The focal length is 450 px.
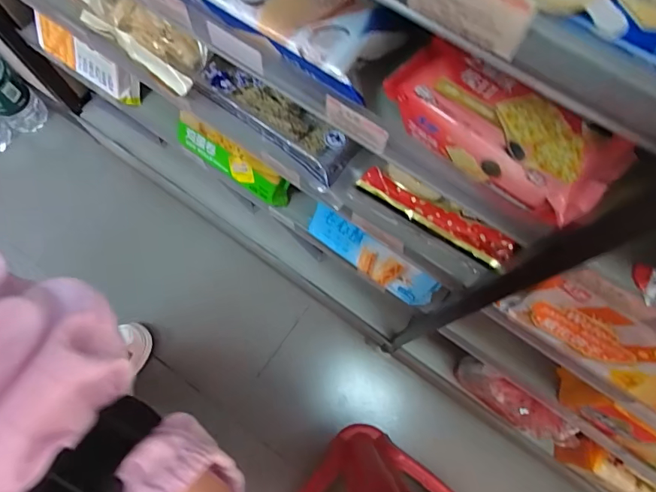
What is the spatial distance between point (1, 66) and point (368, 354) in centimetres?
108.1

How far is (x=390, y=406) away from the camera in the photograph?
3.346 feet

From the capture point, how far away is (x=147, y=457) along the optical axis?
0.601 ft

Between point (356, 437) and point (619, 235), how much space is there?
767mm

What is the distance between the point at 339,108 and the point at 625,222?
236 mm

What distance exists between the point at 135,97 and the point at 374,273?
50.7 cm

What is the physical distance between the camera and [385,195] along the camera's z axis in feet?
1.672

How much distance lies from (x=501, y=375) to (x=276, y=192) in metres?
0.445

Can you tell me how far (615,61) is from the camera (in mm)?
192

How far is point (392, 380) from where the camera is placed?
1.033 m

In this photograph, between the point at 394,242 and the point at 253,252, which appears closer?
the point at 394,242

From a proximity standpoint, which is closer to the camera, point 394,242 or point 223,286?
point 394,242

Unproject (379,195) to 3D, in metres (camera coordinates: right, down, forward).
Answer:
(0.058, -0.057, 0.512)

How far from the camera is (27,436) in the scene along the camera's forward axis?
162 millimetres

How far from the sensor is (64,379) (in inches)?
6.94

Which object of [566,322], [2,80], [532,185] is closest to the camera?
[532,185]

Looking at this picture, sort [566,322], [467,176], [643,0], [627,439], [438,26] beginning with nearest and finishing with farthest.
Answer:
1. [643,0]
2. [438,26]
3. [467,176]
4. [566,322]
5. [627,439]

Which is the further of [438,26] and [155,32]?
[155,32]

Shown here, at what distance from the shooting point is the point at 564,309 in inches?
16.73

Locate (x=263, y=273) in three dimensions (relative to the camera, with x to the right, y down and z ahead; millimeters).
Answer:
(-151, 65, 1044)

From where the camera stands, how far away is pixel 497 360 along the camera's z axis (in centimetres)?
67.3

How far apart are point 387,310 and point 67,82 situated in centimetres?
87.5

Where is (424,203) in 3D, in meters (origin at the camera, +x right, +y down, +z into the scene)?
(0.108, -0.047, 0.502)
